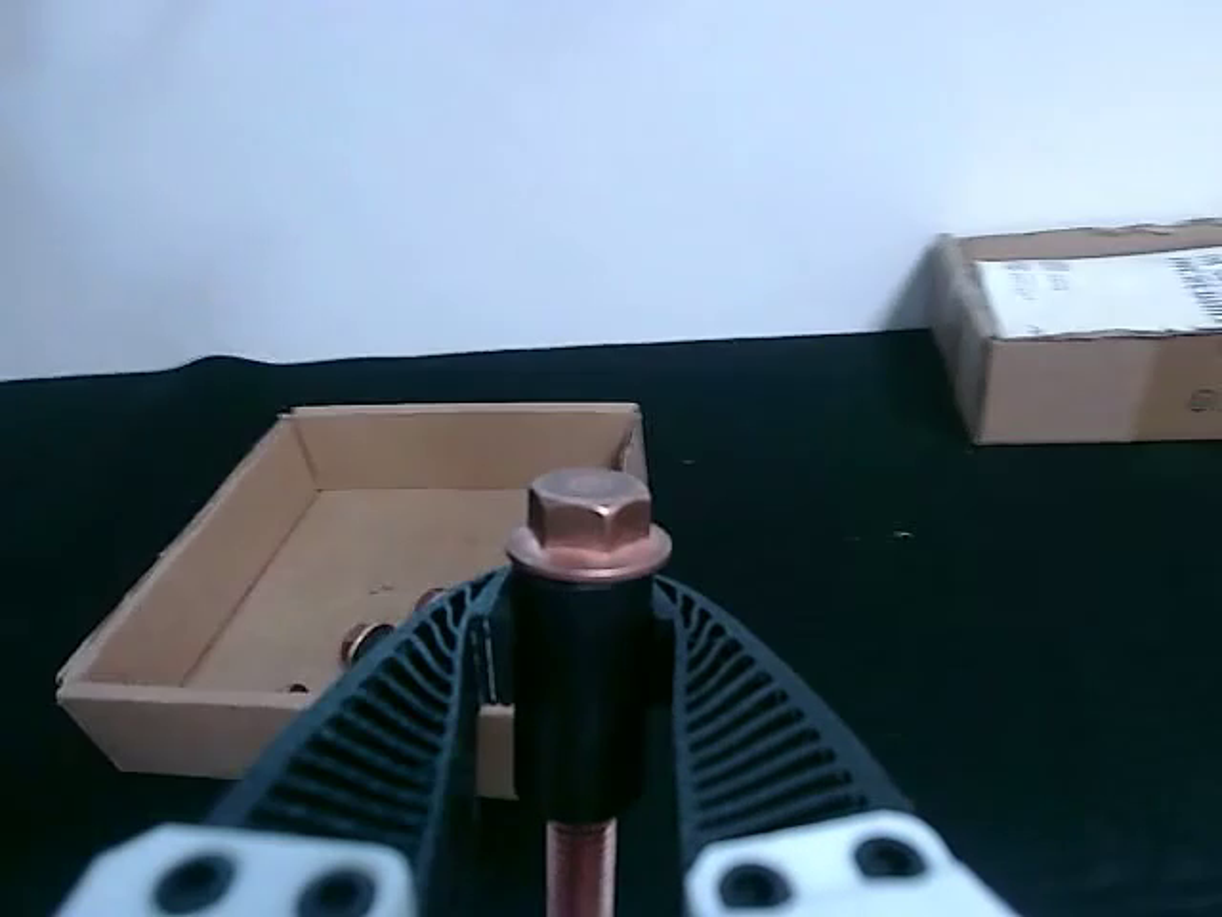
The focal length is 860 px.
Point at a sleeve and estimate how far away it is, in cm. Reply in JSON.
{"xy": [573, 688], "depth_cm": 11.7}
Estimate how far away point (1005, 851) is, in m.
0.23
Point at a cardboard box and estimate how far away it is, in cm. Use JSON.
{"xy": [189, 734], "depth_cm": 27.6}
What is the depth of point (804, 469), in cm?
38.5
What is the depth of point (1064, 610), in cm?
29.7
